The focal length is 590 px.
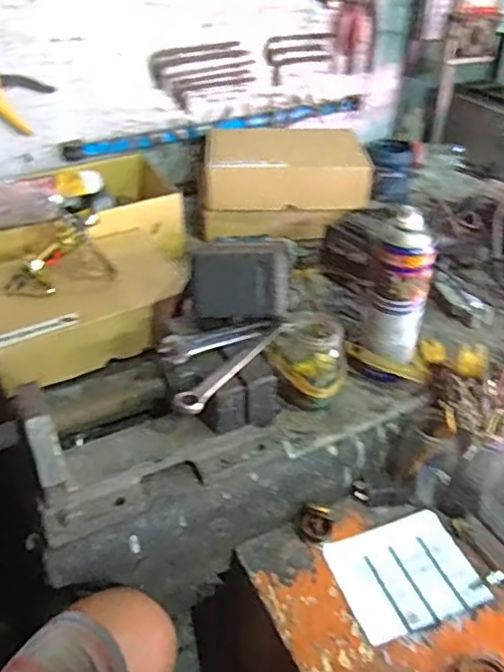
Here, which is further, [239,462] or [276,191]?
[276,191]

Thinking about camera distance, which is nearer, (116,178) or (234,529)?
(234,529)

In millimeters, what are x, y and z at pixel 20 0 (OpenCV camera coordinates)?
(-351, -508, 868)

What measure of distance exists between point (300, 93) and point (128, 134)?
1.168ft

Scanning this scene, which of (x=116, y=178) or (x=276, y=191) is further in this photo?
(x=116, y=178)

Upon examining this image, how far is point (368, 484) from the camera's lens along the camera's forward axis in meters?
0.701

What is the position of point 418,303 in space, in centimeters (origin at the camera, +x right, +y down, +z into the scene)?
(19.6, -3.9, 69.6)

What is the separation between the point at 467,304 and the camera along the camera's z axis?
33.39 inches

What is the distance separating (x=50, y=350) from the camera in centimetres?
70.9

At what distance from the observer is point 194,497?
615 millimetres

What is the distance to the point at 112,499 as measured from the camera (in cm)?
60.0

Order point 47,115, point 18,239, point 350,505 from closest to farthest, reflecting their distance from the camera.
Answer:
point 350,505 → point 18,239 → point 47,115

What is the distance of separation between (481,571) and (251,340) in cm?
34.1

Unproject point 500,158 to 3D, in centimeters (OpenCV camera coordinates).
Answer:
(53.9, -38.7, 126.2)

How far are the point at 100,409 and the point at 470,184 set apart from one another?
98.0cm

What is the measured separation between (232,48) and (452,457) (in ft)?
2.673

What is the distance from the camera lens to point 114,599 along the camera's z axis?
21.88 inches

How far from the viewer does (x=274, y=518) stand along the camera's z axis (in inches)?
26.32

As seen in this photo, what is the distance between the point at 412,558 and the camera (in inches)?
25.66

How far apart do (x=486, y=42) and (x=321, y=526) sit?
1.059m

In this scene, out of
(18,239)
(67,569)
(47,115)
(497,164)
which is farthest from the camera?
(497,164)

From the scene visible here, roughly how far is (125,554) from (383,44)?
3.574 feet

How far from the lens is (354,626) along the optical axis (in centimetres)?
58.9
